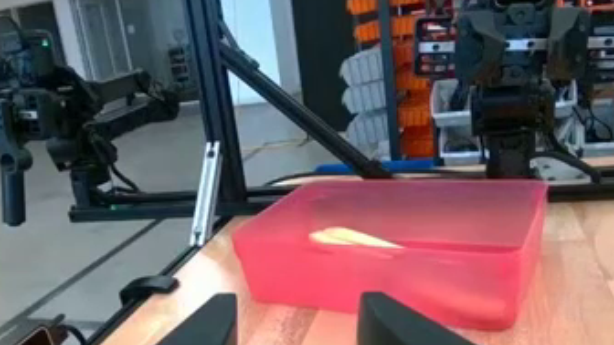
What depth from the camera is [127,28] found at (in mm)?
4980

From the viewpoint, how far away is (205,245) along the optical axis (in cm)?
71.4

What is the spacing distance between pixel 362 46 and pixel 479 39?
239.1 centimetres

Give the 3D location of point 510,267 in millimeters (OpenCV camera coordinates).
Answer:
(145, 69, 441)

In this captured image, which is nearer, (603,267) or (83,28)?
(603,267)

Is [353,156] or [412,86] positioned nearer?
[353,156]

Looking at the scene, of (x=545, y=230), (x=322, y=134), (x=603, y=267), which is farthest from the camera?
(x=322, y=134)

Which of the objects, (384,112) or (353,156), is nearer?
(353,156)

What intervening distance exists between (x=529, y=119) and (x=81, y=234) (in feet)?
10.182

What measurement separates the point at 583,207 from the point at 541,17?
241 mm

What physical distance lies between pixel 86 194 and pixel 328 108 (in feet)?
11.177

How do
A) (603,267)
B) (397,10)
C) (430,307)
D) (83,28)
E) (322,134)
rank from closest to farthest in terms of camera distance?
1. (430,307)
2. (603,267)
3. (322,134)
4. (397,10)
5. (83,28)

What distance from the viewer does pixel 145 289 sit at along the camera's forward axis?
0.594 metres

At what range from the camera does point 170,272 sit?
64.0 centimetres

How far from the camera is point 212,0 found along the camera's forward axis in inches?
29.51

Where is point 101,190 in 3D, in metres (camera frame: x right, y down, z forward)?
(-0.318, 0.028, 0.883)

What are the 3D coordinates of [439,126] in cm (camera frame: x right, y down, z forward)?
(50.9, -17.4, 240.7)

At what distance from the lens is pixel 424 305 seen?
1.552 ft

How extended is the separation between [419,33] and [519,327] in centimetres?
29.5

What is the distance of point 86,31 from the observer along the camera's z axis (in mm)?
4985

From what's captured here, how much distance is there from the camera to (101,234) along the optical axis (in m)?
3.308

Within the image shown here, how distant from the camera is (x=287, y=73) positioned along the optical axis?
535.6cm

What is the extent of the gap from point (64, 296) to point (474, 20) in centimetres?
246.8
